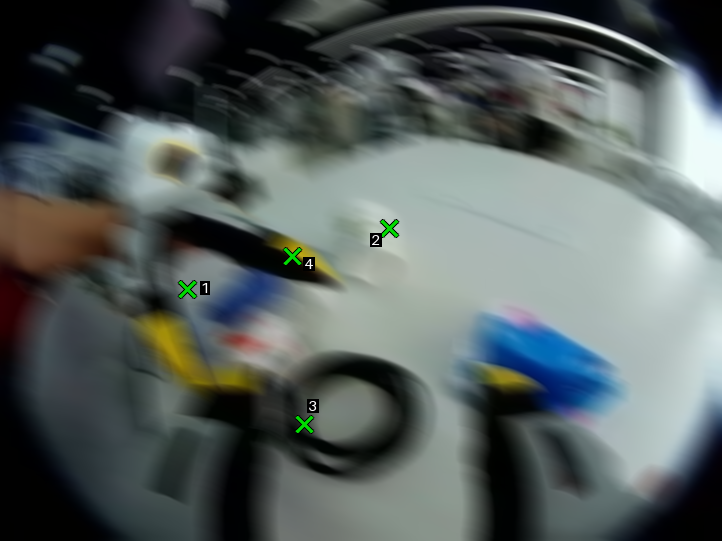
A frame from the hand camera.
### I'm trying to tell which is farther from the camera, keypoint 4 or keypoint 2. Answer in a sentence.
Out of keypoint 4 and keypoint 2, the one further from the camera is keypoint 2.

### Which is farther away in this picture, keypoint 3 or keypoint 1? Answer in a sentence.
Of the two, keypoint 3 and keypoint 1, the farther is keypoint 1.

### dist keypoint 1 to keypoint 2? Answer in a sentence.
A string stretched from keypoint 1 to keypoint 2 would measure 14.0 in.

